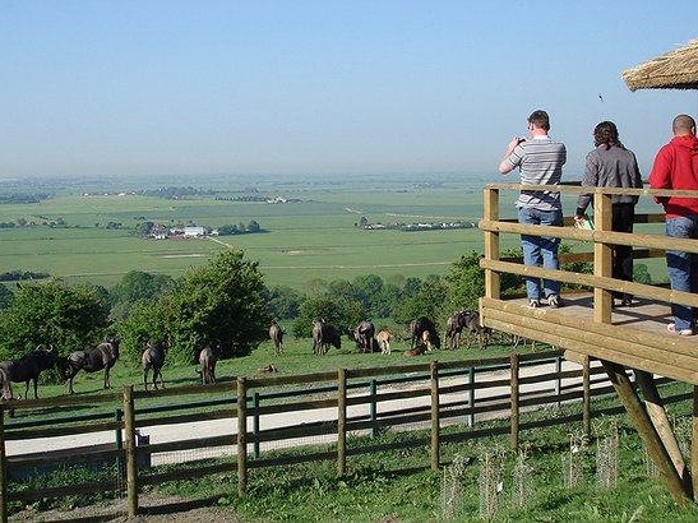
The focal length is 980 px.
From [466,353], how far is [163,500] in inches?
743

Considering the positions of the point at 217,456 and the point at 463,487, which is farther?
the point at 217,456

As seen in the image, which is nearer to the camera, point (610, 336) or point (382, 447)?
point (610, 336)

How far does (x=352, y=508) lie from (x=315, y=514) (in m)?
0.51

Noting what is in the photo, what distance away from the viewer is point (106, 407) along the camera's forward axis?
958 inches

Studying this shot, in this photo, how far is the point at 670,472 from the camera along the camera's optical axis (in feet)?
30.5

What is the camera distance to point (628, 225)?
8895mm

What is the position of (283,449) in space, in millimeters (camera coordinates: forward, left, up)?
(15829, 1052, -3039)

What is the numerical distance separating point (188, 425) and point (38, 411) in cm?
546

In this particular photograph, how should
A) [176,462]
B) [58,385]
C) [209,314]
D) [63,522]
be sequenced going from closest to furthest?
[63,522] → [176,462] → [58,385] → [209,314]

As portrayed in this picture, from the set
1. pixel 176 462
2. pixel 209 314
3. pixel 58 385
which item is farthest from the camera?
pixel 209 314

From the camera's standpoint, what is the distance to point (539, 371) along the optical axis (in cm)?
2546

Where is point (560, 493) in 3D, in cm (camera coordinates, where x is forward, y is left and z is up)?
(1135, -242, -265)

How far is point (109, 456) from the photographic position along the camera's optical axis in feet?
39.7

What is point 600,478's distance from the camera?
11445 millimetres

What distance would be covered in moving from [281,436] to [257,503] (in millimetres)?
1080

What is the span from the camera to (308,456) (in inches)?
515

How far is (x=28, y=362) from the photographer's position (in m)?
25.9

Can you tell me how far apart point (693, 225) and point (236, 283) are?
37414 mm

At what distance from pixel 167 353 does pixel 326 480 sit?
31181 millimetres

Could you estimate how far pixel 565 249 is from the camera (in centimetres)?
4303

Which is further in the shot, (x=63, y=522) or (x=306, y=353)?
(x=306, y=353)

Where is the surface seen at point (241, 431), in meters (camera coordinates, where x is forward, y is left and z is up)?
(12.69, 1.39, -2.21)
